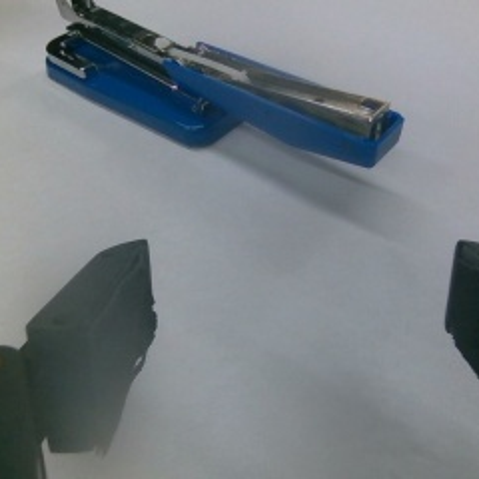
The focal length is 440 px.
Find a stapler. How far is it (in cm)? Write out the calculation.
Pixel: (188, 90)
Endpoints: (201, 146), (232, 55)
Size in pixels = sqrt((232 - 201)**2 + (146 - 55)**2) = 96 px
True size ~ 4.4 cm
Distance = focal length * true size / size in pixels = 440 * 4.4 / 96 = 20.2 cm
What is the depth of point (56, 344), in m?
0.07
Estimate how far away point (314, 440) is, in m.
0.12
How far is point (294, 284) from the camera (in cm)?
15.9
